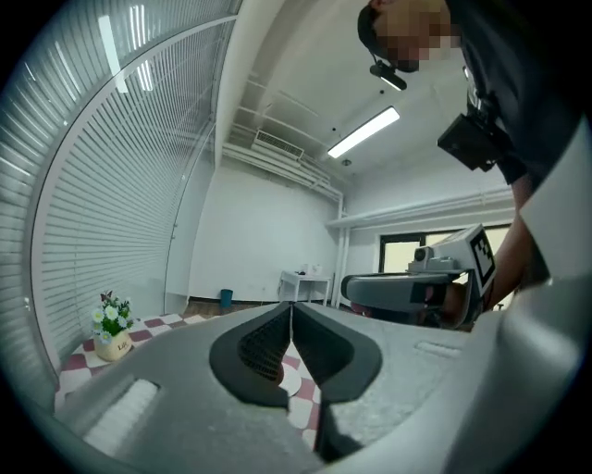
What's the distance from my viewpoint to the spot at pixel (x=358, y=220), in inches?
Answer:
106.3 inches
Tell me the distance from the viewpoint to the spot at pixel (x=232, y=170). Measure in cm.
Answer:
252.1 centimeters
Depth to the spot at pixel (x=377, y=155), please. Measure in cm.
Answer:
247.1 centimeters
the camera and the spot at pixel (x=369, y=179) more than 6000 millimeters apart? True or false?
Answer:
false
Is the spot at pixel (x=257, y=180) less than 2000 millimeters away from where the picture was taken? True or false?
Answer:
false
